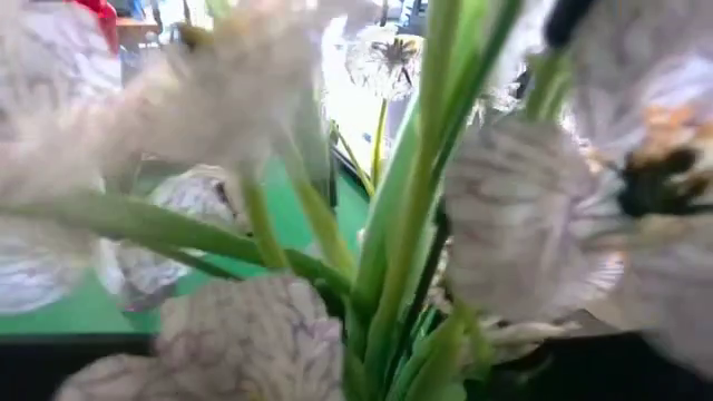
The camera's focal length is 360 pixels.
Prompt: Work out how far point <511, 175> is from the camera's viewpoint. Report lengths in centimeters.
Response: 6.9 cm.

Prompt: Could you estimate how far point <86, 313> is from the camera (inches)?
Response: The depth is 15.9 in.

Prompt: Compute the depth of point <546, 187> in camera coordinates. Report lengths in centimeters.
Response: Point <546, 187> sits about 6.9 cm away.

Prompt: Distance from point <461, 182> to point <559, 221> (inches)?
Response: Roughly 0.8 in.

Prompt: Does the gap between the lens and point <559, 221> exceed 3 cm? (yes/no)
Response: Yes

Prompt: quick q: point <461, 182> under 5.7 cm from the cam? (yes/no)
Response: No

